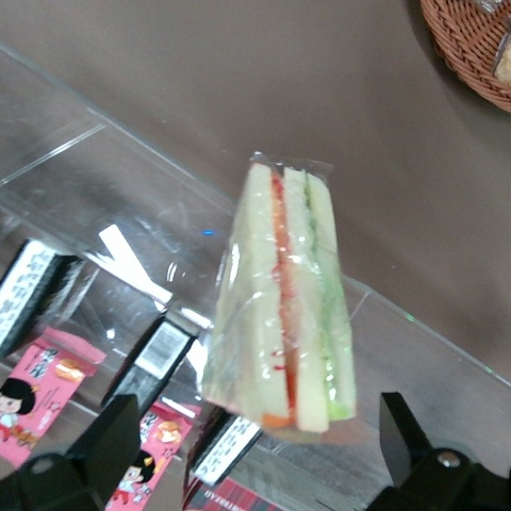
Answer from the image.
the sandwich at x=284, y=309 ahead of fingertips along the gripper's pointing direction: 1 inch.
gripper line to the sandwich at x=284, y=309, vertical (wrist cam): 1 inch up.
